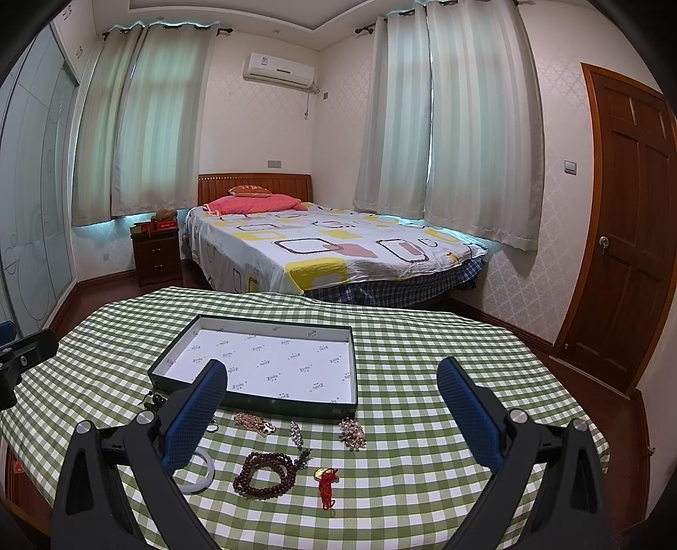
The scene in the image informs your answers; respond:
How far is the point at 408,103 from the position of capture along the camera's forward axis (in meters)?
1.638

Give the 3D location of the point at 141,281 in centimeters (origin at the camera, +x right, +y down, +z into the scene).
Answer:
(-168.3, -7.9, 186.8)

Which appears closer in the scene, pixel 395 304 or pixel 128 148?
pixel 395 304

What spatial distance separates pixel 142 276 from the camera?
6.125 ft

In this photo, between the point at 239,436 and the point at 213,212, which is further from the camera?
the point at 213,212

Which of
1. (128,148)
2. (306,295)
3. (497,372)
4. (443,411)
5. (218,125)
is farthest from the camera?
(218,125)

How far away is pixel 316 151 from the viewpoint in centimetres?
282.6

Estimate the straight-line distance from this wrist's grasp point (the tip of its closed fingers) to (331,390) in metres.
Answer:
0.285

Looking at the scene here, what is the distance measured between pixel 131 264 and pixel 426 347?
2.690 m

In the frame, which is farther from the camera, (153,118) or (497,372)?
(153,118)

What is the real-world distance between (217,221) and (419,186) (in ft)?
4.966

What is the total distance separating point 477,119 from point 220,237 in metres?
1.790

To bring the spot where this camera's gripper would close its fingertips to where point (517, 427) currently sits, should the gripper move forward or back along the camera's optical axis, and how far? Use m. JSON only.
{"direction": "back", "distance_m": 0.073}

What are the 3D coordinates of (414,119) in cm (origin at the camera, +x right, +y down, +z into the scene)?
(66.6, -134.7, 163.7)

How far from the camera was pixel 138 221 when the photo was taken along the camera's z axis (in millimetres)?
1939

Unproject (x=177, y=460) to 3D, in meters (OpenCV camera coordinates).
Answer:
(-0.049, 0.055, 0.059)

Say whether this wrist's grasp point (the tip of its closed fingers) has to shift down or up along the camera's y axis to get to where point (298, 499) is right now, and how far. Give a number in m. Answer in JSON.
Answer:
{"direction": "down", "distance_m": 0.192}

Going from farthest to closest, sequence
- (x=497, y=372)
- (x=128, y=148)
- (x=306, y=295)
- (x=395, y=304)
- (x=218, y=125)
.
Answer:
(x=218, y=125) > (x=128, y=148) > (x=395, y=304) > (x=306, y=295) > (x=497, y=372)

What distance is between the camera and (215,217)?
1876 millimetres

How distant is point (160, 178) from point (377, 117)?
2.094 metres

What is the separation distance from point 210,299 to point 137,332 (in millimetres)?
224

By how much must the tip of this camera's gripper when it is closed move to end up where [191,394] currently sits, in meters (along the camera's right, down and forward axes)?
(-0.052, 0.002, -0.049)

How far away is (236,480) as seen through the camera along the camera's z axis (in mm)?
219

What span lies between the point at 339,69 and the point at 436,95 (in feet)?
4.884

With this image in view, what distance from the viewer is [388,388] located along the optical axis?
1.304 feet

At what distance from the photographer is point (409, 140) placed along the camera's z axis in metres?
1.730

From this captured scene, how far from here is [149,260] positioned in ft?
6.129
